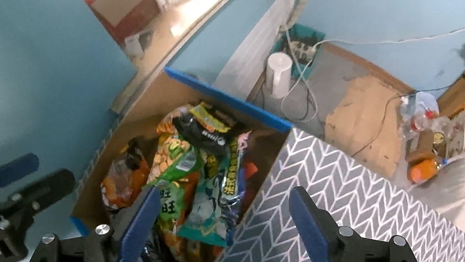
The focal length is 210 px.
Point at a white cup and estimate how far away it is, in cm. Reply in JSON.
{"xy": [278, 75], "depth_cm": 91.9}
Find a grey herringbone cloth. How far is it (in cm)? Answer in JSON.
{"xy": [326, 197], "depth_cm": 29.7}
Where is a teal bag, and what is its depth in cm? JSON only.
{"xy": [206, 214], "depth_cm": 23.6}
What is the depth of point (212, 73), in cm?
71.7
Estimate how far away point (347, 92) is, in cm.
107.7
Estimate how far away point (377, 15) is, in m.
0.732
